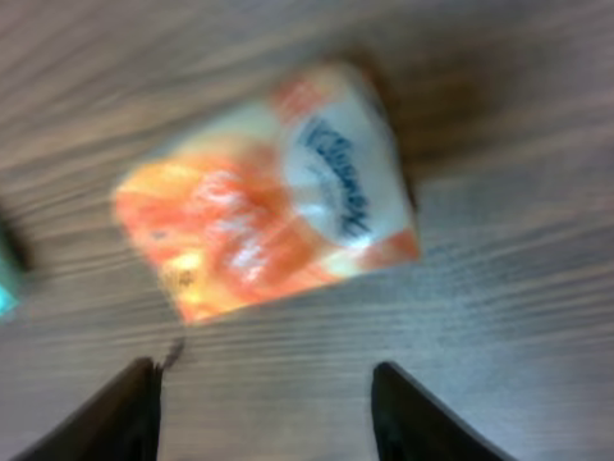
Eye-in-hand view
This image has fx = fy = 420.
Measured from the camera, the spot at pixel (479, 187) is 4.8 in away.
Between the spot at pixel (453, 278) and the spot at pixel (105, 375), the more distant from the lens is the spot at pixel (105, 375).
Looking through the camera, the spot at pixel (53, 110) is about 5.3 in away.
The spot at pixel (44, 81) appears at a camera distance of 5.2 in.
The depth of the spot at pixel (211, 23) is 4.6 in.
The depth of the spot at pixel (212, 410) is 7.2 in.
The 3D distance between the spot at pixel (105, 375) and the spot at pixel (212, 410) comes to 2.1 in.
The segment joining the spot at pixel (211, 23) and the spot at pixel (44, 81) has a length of 2.5 in.
